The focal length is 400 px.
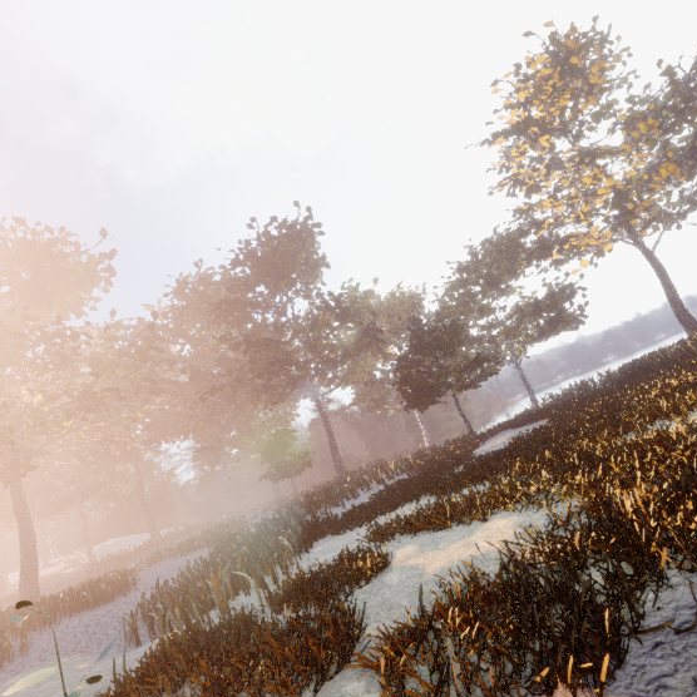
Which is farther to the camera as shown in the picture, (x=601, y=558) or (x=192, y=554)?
(x=192, y=554)

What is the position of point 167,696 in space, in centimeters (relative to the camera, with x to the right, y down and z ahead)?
(-276, 530, 581)

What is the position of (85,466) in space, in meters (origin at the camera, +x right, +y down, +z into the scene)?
(-37.48, 16.95, 54.92)

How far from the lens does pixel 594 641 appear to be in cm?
364

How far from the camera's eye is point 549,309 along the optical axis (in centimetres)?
3989

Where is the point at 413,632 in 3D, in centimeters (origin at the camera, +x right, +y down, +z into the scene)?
(80, 357, 495)

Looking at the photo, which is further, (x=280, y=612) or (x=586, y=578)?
(x=280, y=612)

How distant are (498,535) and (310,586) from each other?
3.92 metres

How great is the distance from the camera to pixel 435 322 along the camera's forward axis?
95.6 ft

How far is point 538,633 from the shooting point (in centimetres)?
392

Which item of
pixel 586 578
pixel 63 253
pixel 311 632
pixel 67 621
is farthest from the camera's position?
pixel 63 253

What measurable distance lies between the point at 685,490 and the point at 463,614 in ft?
12.1

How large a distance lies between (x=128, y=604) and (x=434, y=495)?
17.0 metres

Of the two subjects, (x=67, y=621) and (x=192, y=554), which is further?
(x=192, y=554)

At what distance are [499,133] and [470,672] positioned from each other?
4873 centimetres

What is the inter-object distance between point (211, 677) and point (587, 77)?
51285 mm

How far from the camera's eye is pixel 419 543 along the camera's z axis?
9.11m

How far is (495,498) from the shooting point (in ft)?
31.4

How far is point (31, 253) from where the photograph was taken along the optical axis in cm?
3664

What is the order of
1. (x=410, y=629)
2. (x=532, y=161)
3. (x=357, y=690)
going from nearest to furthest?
(x=357, y=690) < (x=410, y=629) < (x=532, y=161)

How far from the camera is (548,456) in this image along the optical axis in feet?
36.4

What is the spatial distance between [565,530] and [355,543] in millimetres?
6720

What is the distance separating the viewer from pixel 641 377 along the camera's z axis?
21.8m
